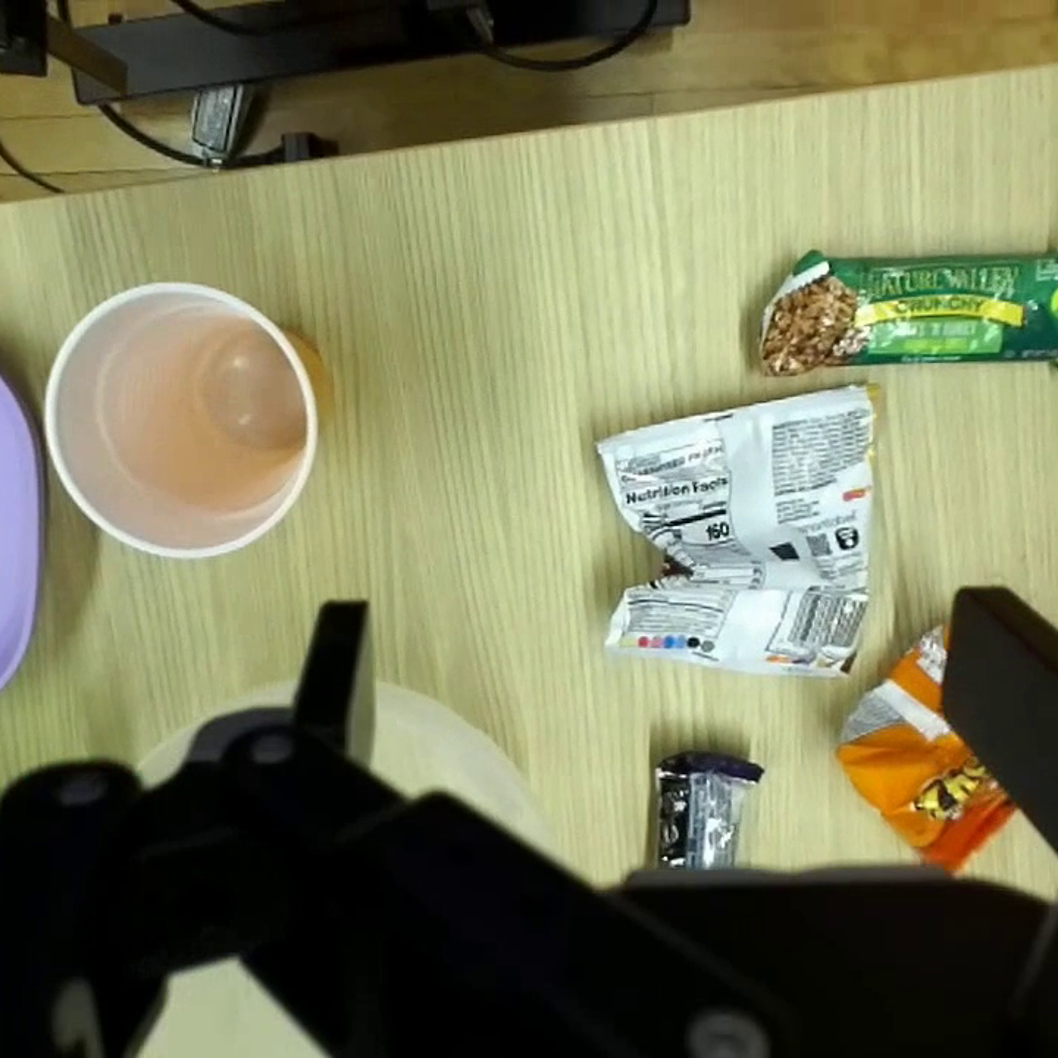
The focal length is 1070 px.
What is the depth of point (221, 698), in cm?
50.5
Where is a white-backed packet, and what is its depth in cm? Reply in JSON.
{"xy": [744, 537], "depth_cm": 44.8}
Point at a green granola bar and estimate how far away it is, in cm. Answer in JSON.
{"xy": [935, 312], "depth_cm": 42.6}
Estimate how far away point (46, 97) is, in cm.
114.6
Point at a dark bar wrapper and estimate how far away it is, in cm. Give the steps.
Position in the image: (707, 808)
Endpoints: (656, 811), (745, 811)
Size in pixels = 745 - 656 = 89 px
True size ≈ 4.0 cm
Depth = focal length × true size / size in pixels = 1070 × 4.0 / 89 = 48.1 cm
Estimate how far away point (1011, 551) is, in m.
0.468
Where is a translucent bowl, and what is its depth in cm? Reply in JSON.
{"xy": [451, 751], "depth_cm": 46.5}
